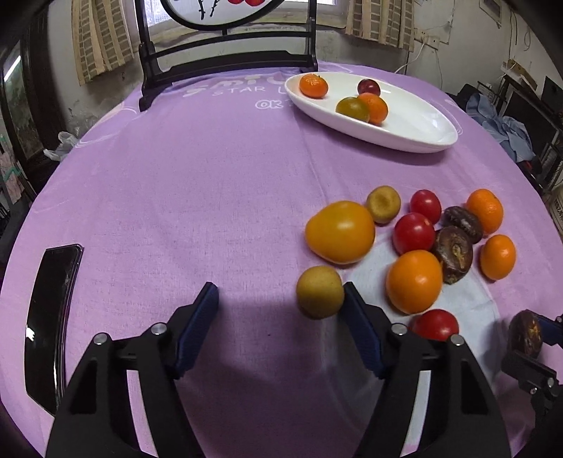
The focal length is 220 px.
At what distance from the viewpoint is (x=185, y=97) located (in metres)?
0.30

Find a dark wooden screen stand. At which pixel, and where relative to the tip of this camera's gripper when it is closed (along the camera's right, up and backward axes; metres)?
(225,67), offset (-0.108, 0.372, -0.209)

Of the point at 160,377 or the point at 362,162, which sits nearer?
the point at 160,377

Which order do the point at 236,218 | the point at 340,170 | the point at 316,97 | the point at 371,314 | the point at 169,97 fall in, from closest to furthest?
1. the point at 371,314
2. the point at 236,218
3. the point at 340,170
4. the point at 316,97
5. the point at 169,97

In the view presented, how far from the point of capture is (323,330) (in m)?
0.11

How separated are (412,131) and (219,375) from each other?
13.13 inches

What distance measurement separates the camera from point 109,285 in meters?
0.12

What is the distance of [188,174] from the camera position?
0.588 ft

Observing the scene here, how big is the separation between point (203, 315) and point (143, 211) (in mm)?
114

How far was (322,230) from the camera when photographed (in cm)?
11.6

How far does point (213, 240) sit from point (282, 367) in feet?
0.30

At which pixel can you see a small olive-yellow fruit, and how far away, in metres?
(319,292), 0.102 metres

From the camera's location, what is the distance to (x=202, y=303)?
0.09 meters

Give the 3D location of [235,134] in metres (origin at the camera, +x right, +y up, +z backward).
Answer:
(-0.046, 0.107, -0.217)

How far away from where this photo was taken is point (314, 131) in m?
0.22

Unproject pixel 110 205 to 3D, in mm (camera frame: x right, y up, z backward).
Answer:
(-159, 25, -159)

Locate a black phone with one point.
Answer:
(52,317)

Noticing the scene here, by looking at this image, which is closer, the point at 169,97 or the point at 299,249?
the point at 299,249

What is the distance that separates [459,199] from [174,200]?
0.907 ft

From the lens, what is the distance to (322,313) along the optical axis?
0.338 feet
